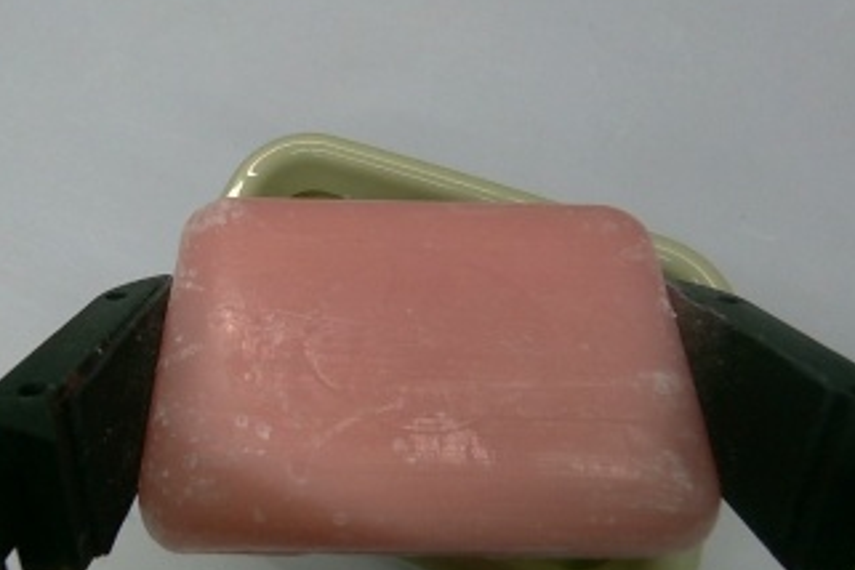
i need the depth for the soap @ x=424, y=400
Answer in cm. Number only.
7.4
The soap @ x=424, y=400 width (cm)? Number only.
4.9
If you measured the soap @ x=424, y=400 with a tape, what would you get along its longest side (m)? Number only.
0.072
